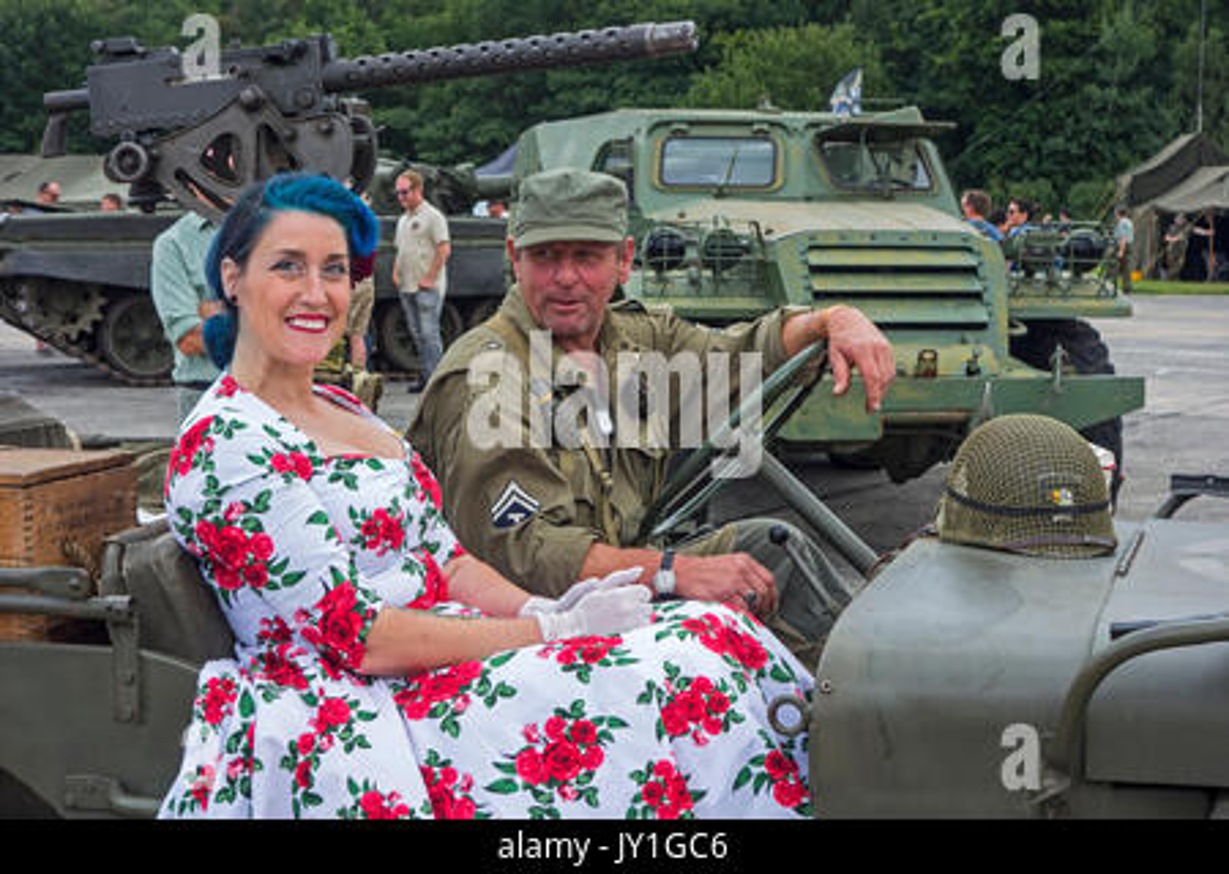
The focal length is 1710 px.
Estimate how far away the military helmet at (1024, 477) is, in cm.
256.1
